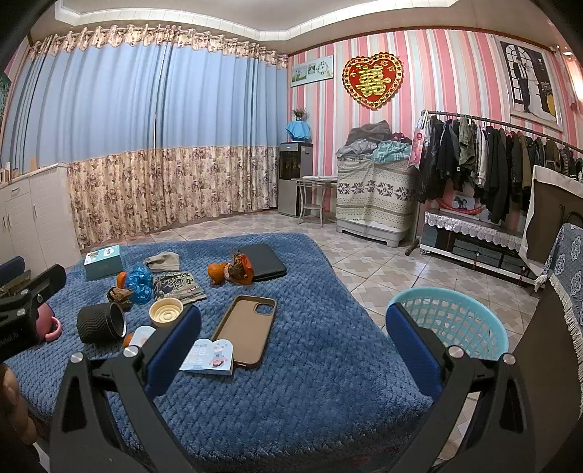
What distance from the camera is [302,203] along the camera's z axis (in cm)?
294.9

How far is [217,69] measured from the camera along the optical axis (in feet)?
7.071

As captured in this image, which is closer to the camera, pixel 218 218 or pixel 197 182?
pixel 197 182

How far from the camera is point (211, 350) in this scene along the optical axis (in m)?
0.252

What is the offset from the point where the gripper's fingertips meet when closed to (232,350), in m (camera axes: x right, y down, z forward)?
(-0.076, 0.102, 0.120)

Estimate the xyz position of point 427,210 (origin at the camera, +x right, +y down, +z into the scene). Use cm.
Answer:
(127.4, -26.9, 184.2)

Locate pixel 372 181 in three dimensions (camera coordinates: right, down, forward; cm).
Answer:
(76.8, -55.2, 201.5)

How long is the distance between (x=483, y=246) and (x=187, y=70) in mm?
3638

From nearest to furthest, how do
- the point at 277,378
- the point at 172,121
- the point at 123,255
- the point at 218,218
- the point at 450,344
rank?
the point at 277,378
the point at 450,344
the point at 123,255
the point at 172,121
the point at 218,218

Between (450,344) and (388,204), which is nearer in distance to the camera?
(450,344)

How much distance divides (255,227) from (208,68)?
7.072 feet

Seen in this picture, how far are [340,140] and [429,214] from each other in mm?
1514

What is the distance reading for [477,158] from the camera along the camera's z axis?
126.5 centimetres

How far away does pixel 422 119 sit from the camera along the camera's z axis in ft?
5.272

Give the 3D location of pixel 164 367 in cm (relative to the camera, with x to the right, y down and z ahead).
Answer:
(-4.7, 4.8, 6.3)

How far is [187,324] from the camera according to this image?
0.086 metres

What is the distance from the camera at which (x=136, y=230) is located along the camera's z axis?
2079 millimetres

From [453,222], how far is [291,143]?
7.310ft

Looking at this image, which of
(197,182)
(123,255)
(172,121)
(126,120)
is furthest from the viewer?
(197,182)

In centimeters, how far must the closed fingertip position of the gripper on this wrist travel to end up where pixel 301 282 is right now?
31.3

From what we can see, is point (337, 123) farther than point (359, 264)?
Yes

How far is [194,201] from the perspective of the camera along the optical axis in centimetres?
256.1

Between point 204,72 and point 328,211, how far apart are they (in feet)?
8.037

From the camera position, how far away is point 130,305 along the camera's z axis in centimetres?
32.7

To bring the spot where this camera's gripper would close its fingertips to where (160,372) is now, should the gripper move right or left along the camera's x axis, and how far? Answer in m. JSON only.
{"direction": "left", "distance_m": 0.048}

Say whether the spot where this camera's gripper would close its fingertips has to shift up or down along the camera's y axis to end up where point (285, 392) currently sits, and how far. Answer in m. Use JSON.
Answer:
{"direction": "down", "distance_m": 0.140}

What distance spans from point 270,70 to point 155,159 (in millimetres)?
2136
